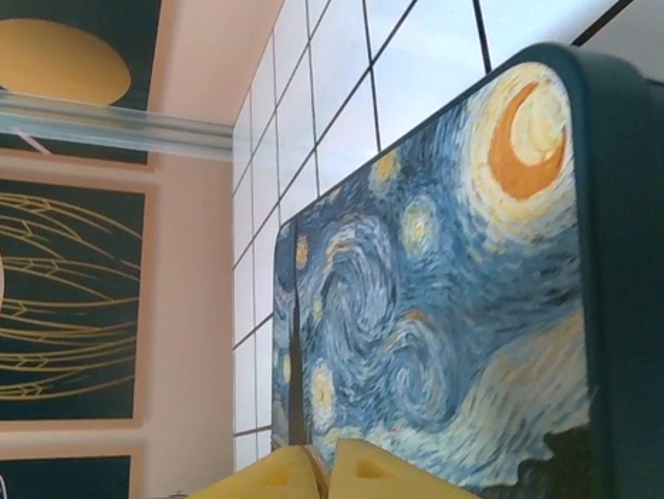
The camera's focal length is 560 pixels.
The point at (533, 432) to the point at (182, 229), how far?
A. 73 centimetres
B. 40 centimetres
A
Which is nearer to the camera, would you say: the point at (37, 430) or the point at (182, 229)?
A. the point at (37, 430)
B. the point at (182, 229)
A
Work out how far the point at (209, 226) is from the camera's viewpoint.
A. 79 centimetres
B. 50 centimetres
A
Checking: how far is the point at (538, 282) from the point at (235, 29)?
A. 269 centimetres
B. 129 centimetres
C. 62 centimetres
C
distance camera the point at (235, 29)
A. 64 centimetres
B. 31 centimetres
A
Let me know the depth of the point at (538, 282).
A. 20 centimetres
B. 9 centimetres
B
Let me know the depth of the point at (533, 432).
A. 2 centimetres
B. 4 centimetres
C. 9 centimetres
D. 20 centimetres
C
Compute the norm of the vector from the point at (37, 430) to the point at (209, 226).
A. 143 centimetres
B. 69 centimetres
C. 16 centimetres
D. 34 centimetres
D
